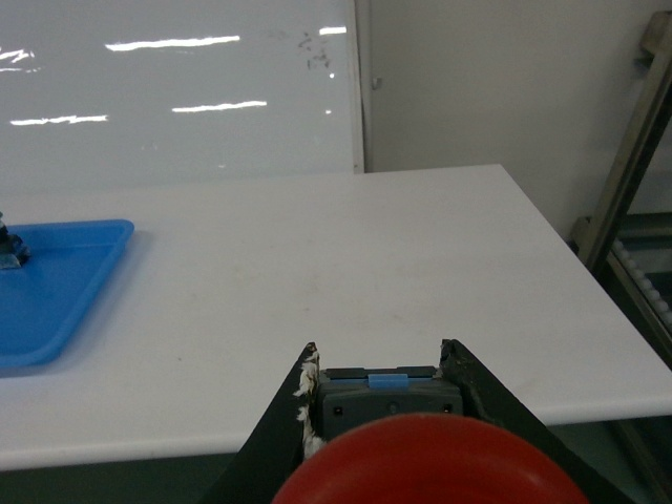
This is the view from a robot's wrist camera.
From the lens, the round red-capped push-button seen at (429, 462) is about 6 centimeters away.
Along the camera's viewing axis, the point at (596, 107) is 105 centimeters out.
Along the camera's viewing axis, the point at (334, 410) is 8 centimeters out.
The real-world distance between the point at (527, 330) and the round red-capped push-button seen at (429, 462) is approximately 45 centimeters.
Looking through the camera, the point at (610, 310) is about 49 centimeters away.
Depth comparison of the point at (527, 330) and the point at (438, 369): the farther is the point at (527, 330).
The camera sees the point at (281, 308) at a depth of 51 centimeters.
